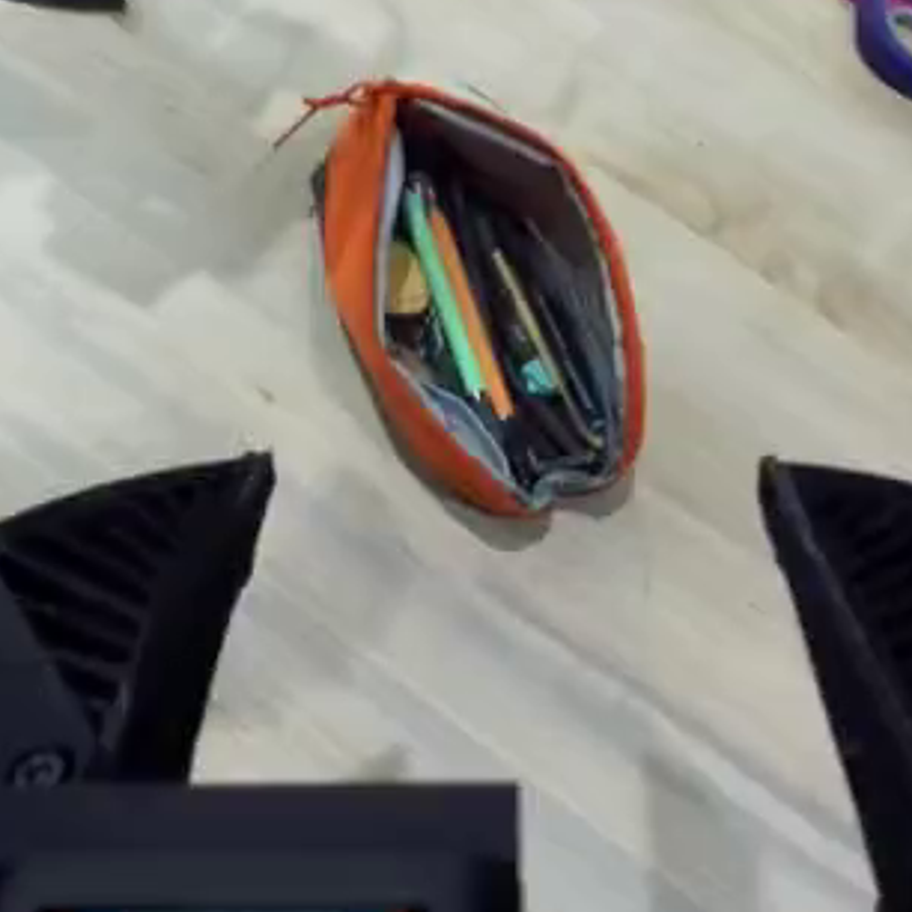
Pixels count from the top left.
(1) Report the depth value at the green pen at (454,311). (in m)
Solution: 0.517 m.
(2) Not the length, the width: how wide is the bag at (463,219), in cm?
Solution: 12.2 cm wide.
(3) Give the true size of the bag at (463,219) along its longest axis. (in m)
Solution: Roughly 0.204 m at its longest.
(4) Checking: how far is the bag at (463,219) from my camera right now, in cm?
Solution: Its depth is about 54.1 cm.
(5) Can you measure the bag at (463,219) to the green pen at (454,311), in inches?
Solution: Roughly 2.1 in in a straight line.
